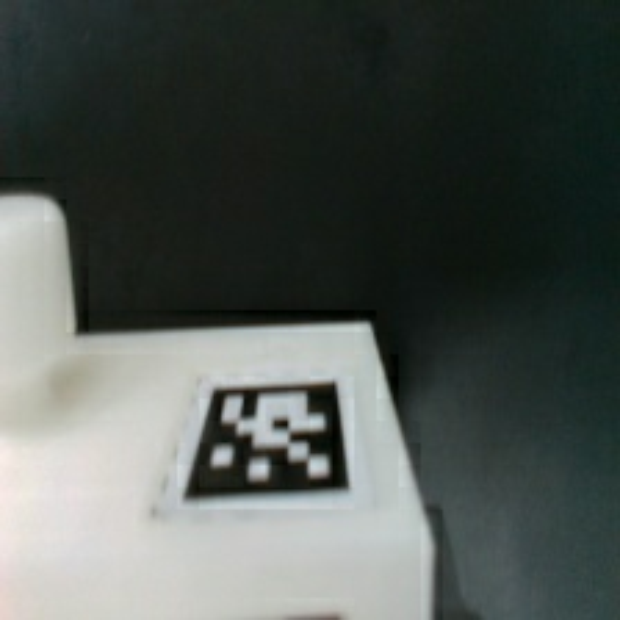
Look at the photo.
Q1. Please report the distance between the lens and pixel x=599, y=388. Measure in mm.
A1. 95 mm

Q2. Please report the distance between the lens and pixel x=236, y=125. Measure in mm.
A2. 85 mm

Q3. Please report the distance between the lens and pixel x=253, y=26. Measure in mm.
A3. 82 mm

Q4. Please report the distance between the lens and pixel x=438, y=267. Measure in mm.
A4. 90 mm

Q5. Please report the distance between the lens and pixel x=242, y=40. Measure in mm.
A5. 83 mm

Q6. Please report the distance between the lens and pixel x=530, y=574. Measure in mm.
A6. 101 mm

